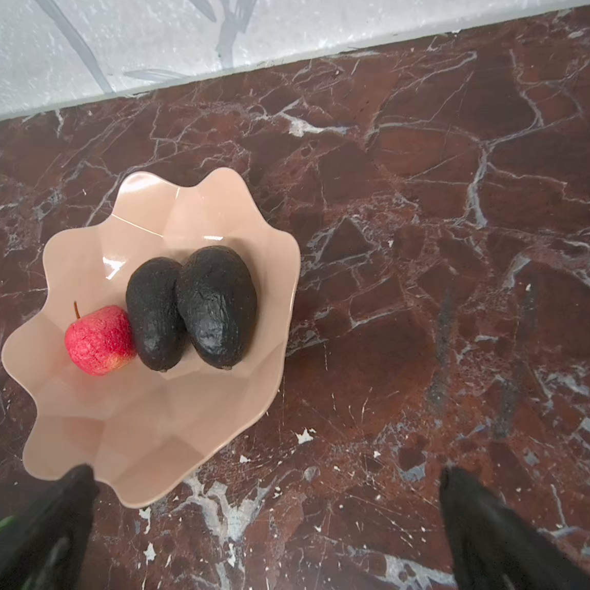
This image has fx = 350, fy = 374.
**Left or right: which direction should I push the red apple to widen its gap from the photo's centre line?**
left

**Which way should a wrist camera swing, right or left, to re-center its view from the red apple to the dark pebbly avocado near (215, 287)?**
right

